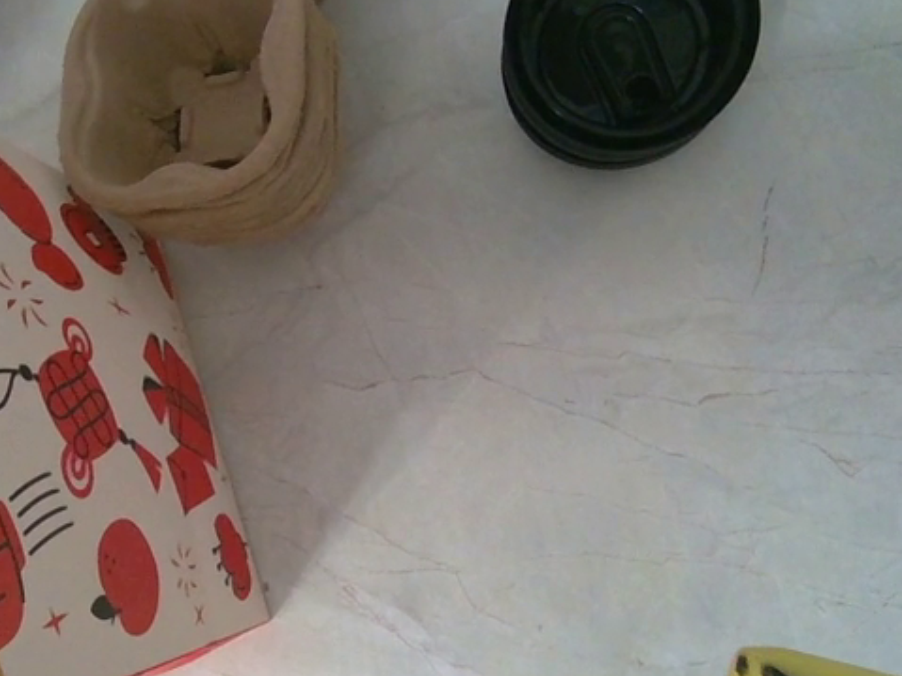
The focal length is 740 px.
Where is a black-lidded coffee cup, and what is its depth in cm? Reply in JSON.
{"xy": [631, 51], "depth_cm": 28.6}
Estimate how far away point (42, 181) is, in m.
0.292
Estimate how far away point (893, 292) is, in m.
0.272
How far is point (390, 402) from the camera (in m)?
0.331
